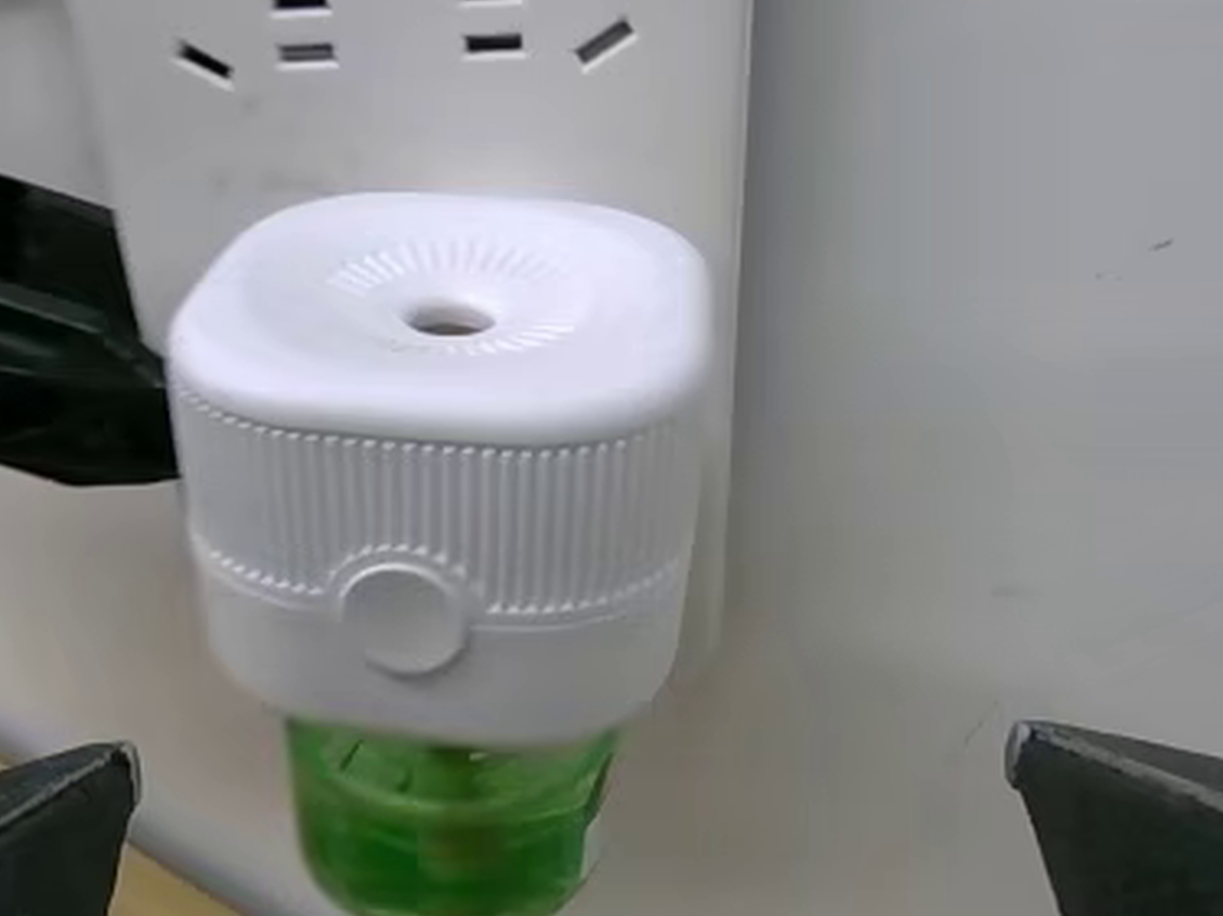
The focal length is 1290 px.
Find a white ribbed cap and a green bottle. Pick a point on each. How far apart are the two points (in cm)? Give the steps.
White ribbed cap: at (438, 396), depth ≈ 11.5 cm
Green bottle: at (438, 842), depth ≈ 16.4 cm
Gap across the image ≈ 4.8 cm
Depth gap = 16.4 - 11.5 = 4.9 cm
Straight-line distance = √(gap across the image² + depth gap²) = √(4.8² + 4.9²) = 6.9 cm
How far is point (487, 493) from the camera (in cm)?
11.7
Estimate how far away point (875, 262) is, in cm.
19.5
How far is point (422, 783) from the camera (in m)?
0.156
